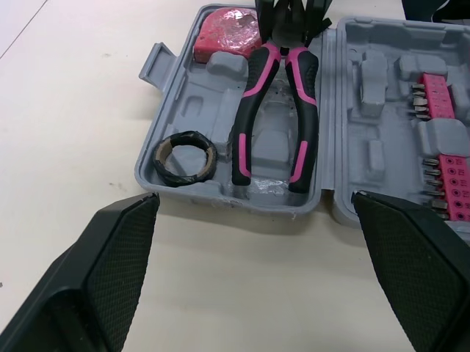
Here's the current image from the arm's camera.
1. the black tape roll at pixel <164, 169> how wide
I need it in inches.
The estimated width of the black tape roll at pixel <164, 169> is 1.7 inches.
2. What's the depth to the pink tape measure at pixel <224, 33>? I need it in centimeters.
In this image, the depth of the pink tape measure at pixel <224, 33> is roughly 25.9 centimeters.
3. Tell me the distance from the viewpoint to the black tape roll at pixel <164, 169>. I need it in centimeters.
The black tape roll at pixel <164, 169> is at a depth of 19.6 centimeters.
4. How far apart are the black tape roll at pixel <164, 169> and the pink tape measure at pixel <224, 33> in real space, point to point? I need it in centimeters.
Measured point to point, the black tape roll at pixel <164, 169> and the pink tape measure at pixel <224, 33> are 14.6 centimeters apart.
